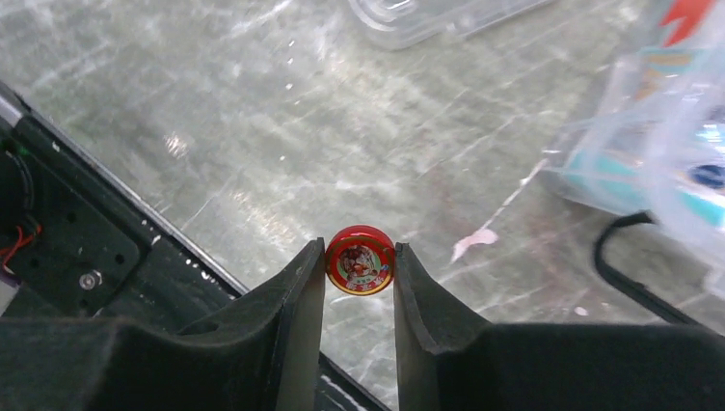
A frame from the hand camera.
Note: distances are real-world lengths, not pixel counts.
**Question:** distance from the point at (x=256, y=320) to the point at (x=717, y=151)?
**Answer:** 211 mm.

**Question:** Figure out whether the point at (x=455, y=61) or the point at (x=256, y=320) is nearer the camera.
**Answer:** The point at (x=256, y=320).

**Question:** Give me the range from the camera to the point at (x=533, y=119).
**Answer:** 252 mm.

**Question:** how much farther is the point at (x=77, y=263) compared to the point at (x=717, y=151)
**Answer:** 92 mm.

